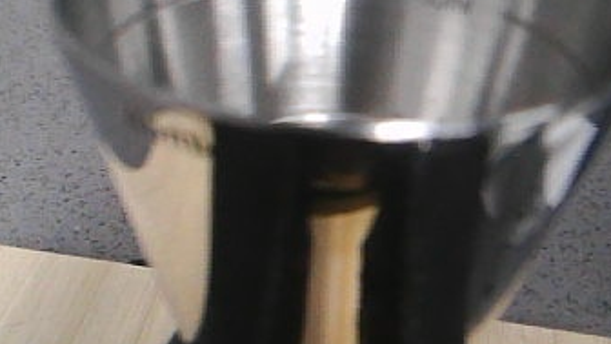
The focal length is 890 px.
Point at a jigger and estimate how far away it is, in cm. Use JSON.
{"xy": [350, 95], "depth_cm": 10.6}
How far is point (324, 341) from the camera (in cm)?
6.5
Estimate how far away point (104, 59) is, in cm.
8.1
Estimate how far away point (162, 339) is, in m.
0.303
